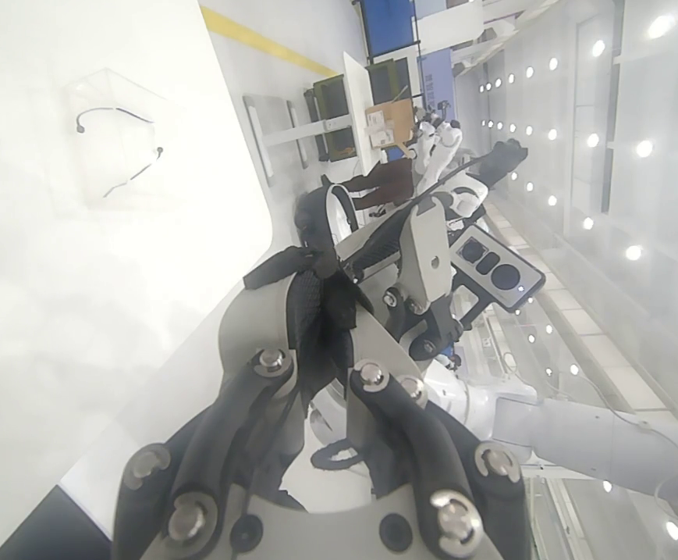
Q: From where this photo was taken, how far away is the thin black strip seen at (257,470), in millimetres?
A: approx. 79 mm
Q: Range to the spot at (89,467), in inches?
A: approx. 21.4 in
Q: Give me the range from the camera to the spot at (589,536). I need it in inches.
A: approx. 175.8 in
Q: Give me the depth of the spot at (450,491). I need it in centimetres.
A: approx. 6.5 cm
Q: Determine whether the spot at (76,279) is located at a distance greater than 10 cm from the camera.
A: yes
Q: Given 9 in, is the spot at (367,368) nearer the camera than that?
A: yes
